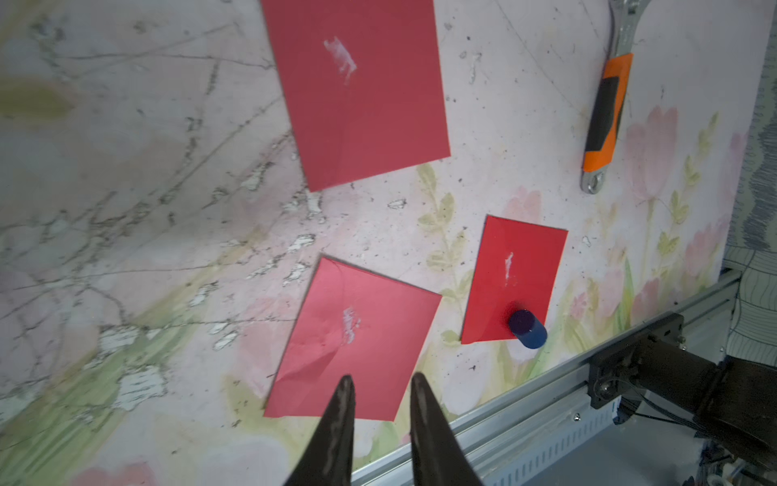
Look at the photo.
Which is nearer to the fingertips of the gripper, the red envelope near (522,248) or the orange-handled wrench near (619,51)? Reply in plain English.
Between the orange-handled wrench near (619,51) and the red envelope near (522,248), the end-of-arm tool is nearest to the red envelope.
